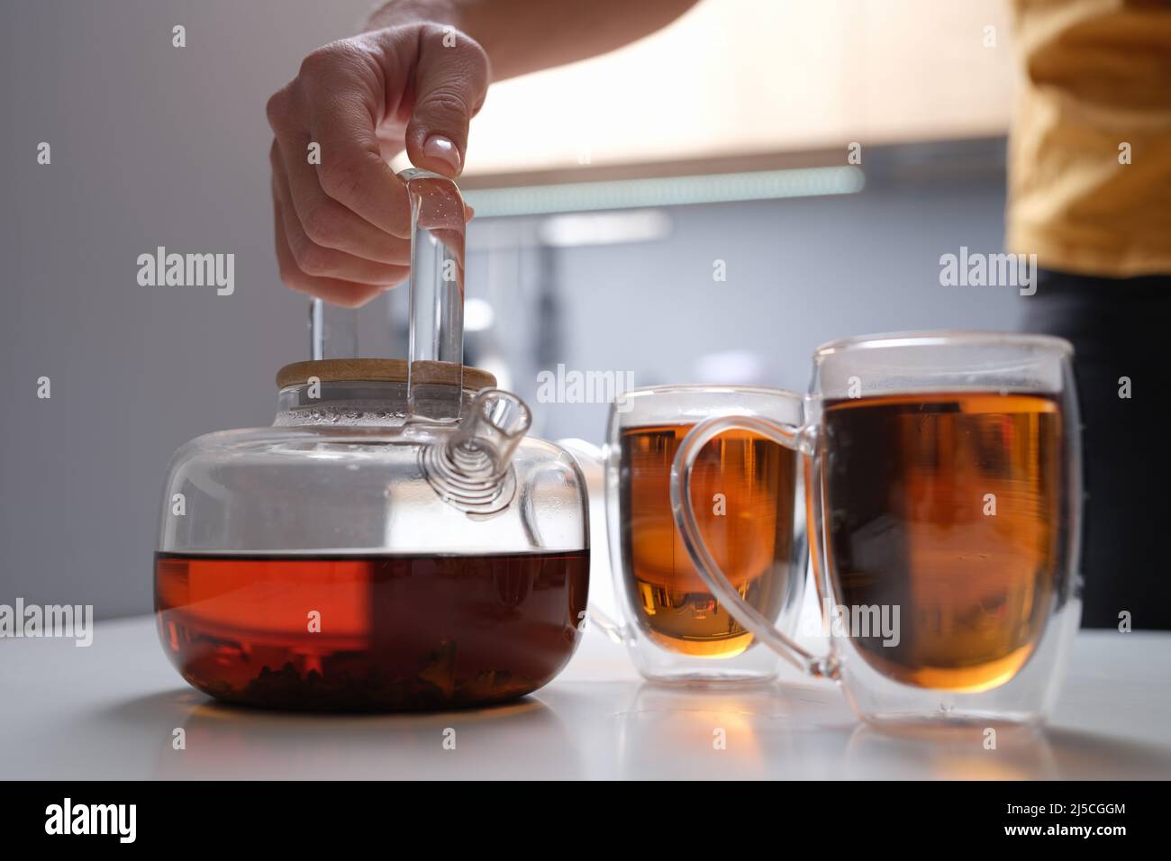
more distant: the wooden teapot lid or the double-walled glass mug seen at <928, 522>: wooden teapot lid
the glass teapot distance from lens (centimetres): 52.1
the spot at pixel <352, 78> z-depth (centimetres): 64.6
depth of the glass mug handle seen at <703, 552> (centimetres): 52.0
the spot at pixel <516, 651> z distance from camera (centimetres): 53.8
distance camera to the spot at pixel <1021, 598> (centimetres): 48.8
